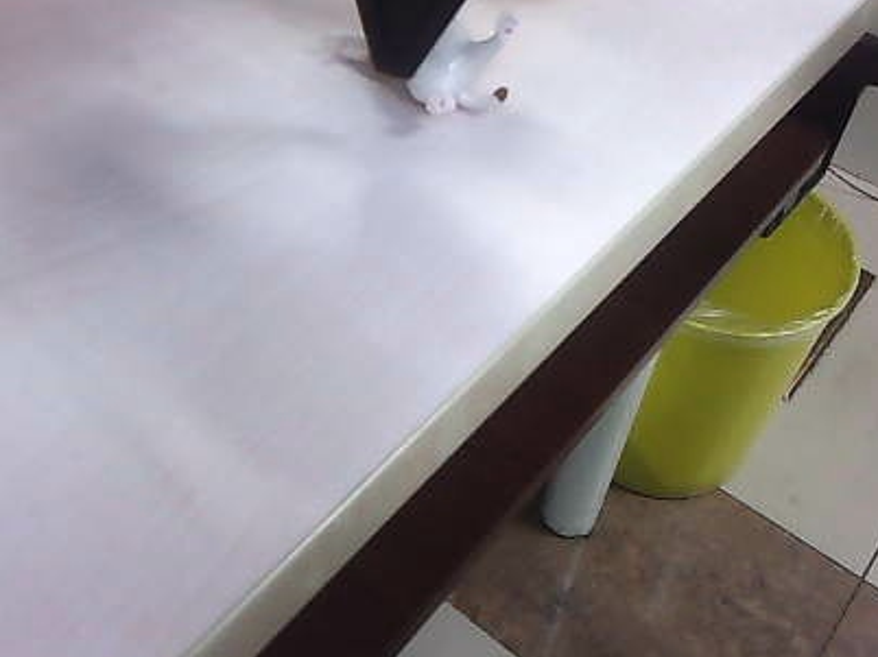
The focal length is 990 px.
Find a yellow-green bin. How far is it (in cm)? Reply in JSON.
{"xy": [730, 361], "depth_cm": 89.0}
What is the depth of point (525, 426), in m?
0.322
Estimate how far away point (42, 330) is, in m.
0.226
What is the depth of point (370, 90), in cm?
29.5
